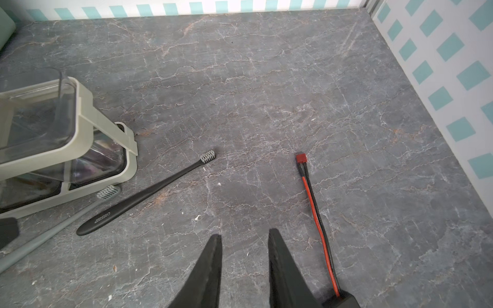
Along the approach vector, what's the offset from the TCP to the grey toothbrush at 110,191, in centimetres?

Still 11.8 centimetres.

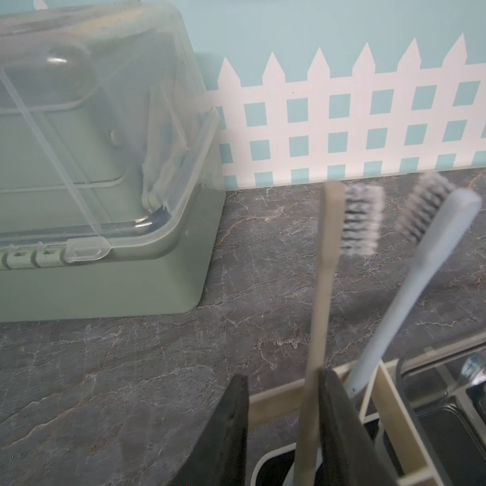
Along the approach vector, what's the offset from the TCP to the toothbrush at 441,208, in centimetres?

Still 0.8 centimetres.

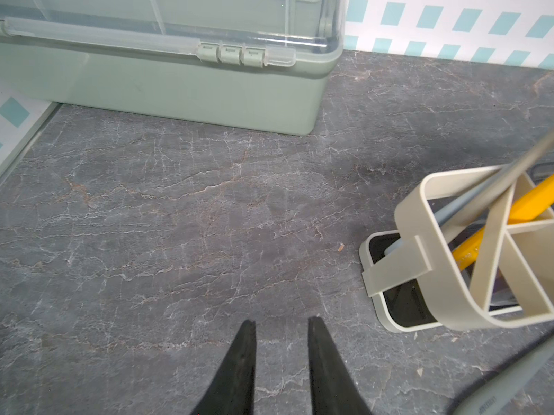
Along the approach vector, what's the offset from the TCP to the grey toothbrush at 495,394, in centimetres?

Still 3.4 centimetres.

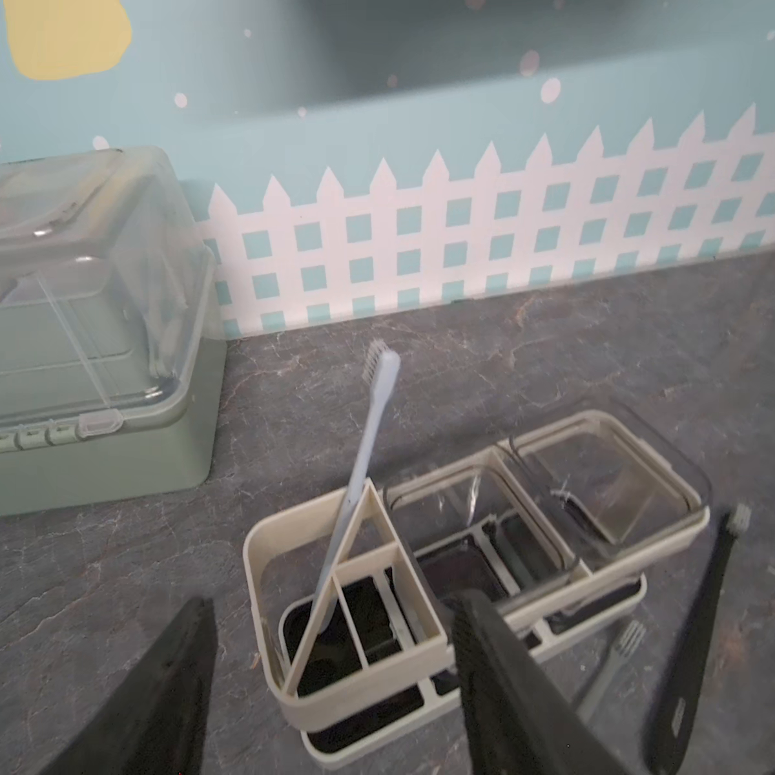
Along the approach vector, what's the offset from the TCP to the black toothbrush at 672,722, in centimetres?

Still 6.6 centimetres.

